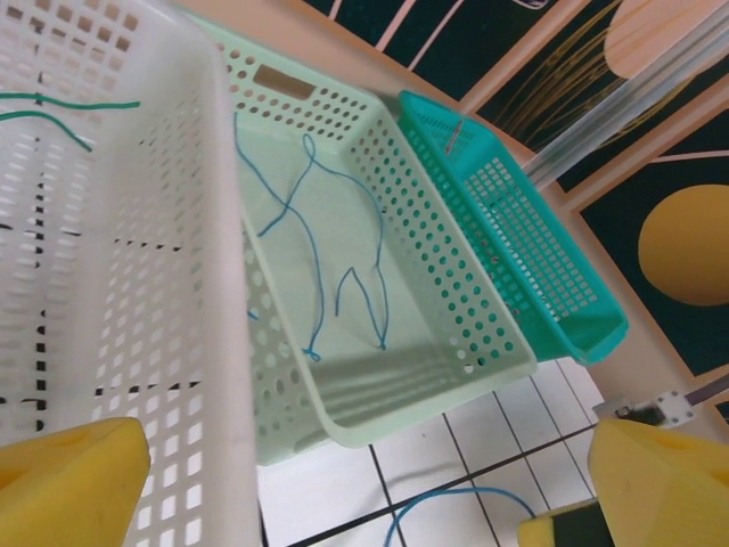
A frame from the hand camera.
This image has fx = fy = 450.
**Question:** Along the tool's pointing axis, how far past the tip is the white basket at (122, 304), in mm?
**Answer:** 131 mm

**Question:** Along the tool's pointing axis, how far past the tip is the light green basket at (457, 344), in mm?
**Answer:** 293 mm

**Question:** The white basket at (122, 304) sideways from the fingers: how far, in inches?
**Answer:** left by 5.0 in

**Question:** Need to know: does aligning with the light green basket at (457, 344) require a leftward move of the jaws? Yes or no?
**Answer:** no

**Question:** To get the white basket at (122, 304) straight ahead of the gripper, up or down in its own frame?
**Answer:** down

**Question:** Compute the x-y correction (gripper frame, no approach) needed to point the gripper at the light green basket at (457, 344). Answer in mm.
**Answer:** right by 89 mm, down by 181 mm

